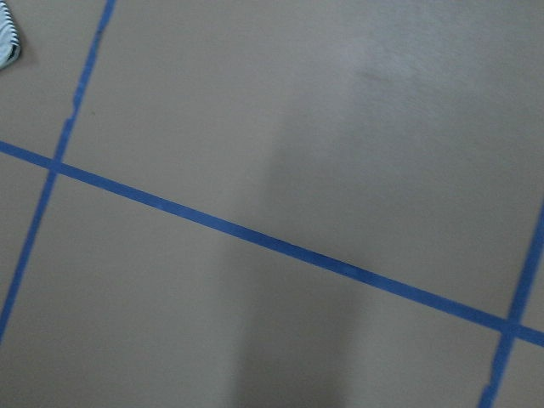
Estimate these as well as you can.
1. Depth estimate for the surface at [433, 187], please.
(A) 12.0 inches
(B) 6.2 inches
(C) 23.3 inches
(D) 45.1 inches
(A) 12.0 inches
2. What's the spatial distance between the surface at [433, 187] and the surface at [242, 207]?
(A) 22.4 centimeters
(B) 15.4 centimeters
(B) 15.4 centimeters
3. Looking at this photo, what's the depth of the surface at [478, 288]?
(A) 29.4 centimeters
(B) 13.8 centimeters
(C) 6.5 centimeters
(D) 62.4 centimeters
(A) 29.4 centimeters
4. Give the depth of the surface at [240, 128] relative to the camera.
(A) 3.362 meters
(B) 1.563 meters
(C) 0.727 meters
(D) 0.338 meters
(D) 0.338 meters
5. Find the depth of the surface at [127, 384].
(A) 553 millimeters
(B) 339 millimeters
(B) 339 millimeters
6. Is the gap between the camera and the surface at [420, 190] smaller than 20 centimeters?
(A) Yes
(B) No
(B) No
